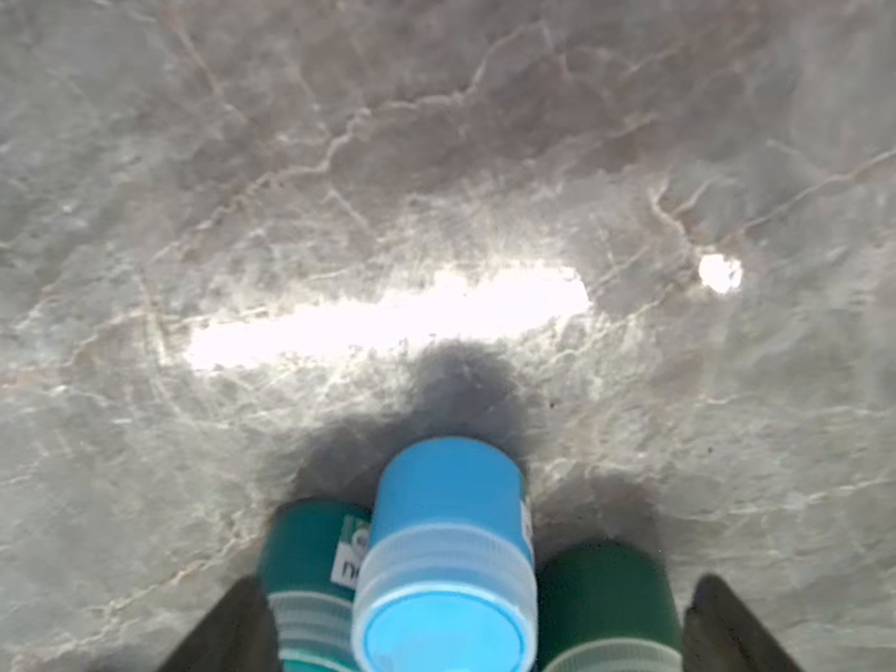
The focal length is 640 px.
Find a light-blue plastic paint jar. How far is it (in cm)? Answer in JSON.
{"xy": [445, 600], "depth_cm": 11.1}
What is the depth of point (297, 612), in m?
0.12
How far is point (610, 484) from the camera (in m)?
0.14
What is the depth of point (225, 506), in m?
0.15
